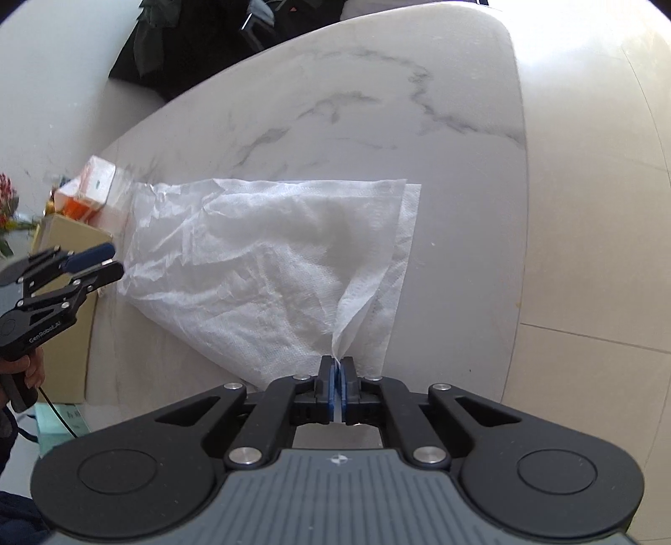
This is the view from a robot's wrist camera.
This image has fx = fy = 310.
### Compare the depth of the orange-and-white packet seen at column 94, row 193 and the surface at column 272, row 232. Which is farther?
The orange-and-white packet seen at column 94, row 193

### Compare the depth of the cardboard box seen at column 73, row 349 and the surface at column 327, row 186. Which is farther?
The cardboard box seen at column 73, row 349

### Compare the depth of the surface at column 494, row 469 and the bag seen at column 260, row 260. Which is farther?
The bag seen at column 260, row 260

### Compare the depth of the surface at column 390, row 53 and the surface at column 249, row 29. Which is farther?
The surface at column 249, row 29

### Compare the depth of the surface at column 213, row 396 and the surface at column 438, row 253. Which is farther?
The surface at column 438, row 253

